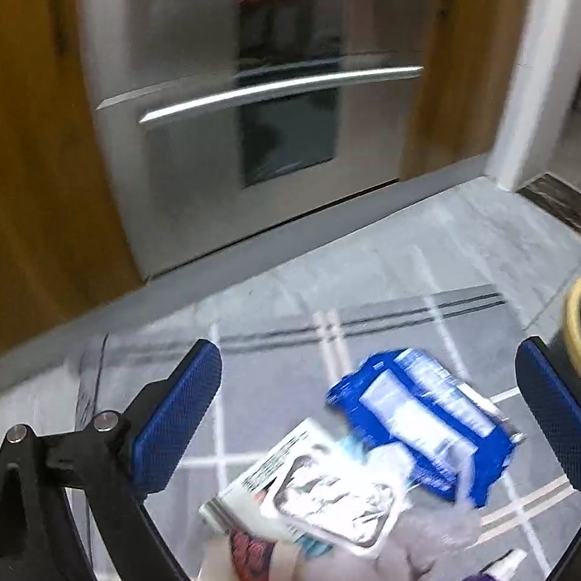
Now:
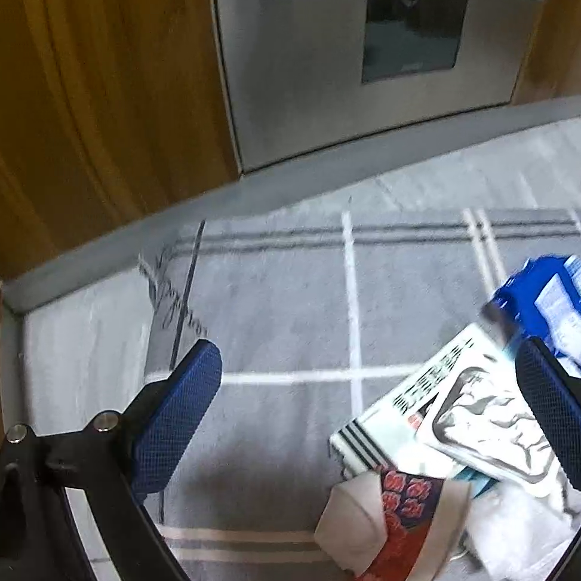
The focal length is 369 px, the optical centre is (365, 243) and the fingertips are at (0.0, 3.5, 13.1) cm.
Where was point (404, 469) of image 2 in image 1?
[254, 533]
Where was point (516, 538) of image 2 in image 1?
out of view
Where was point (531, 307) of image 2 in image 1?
[357, 402]
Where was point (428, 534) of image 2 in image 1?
out of view
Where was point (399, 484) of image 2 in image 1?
[243, 544]
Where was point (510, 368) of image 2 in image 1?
[343, 454]
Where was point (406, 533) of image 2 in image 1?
out of view
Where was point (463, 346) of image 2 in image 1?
[298, 438]
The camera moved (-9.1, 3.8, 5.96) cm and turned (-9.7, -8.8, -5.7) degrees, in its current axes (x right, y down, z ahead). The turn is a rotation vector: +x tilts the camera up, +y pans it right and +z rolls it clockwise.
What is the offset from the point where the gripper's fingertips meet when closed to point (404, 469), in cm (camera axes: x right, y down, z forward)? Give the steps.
Match in image 1: (254, 533)
Lens distortion: too large to triangulate
Depth by eye ≈ 18.8 cm
Right of the camera ≈ 2.3 cm
Down from the camera ≈ 13.5 cm
Offset = (right, down, depth) − fingertips = (2.3, 13.5, 18.8) − (0.0, 3.5, 13.1) = (2.3, 10.0, 5.7) cm
Would closing now pinch that exact spot? no
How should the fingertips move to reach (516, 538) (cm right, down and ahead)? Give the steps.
Match in image 1: out of view, so can't triangulate
Depth by eye ≈ 15.1 cm
Right of the camera ≈ 9.0 cm
Down from the camera ≈ 17.6 cm
Offset = (right, down, depth) − fingertips = (9.0, 17.6, 15.1) − (0.0, 3.5, 13.1) = (9.0, 14.1, 2.0) cm
Would closing now pinch that exact spot? no
